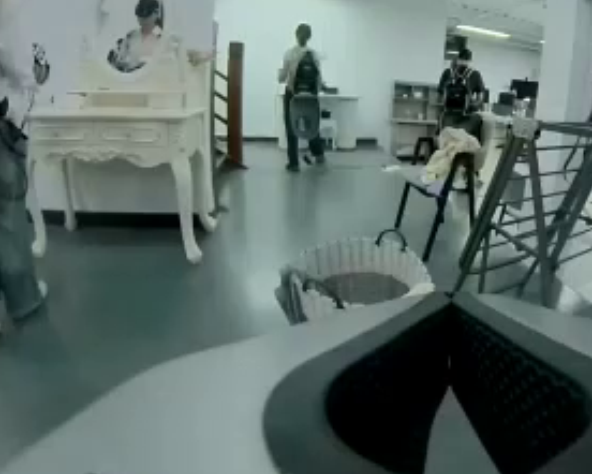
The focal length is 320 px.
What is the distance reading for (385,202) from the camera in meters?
2.571

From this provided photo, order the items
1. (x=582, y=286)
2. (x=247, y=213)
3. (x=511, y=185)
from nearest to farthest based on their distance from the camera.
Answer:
(x=582, y=286) < (x=511, y=185) < (x=247, y=213)

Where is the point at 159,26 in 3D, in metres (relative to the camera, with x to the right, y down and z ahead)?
(-0.872, -1.092, 1.698)

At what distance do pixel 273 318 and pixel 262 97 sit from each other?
11.908 feet

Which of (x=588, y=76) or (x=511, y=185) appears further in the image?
(x=511, y=185)

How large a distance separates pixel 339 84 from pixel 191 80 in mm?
2992

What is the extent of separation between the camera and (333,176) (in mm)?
3236

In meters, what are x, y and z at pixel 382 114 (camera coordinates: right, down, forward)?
(1.195, -1.774, 4.460)

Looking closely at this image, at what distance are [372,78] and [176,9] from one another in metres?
3.273

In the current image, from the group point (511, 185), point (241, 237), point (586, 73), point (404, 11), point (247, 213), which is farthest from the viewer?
point (404, 11)

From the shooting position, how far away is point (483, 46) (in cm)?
421.9

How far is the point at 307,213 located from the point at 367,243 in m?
1.285

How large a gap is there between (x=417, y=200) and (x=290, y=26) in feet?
10.115

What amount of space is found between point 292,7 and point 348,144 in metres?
2.065

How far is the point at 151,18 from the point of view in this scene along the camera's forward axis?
1.672 meters

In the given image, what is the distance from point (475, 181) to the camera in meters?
1.550

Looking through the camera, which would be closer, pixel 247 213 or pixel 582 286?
pixel 582 286

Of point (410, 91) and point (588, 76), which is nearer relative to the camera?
point (588, 76)

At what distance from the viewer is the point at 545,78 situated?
112.7 cm

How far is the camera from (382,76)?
4.207 metres

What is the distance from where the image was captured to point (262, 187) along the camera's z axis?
2968 millimetres

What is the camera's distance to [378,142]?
15.245 ft

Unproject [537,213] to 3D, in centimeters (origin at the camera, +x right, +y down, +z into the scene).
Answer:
(56.8, -2.5, 64.4)
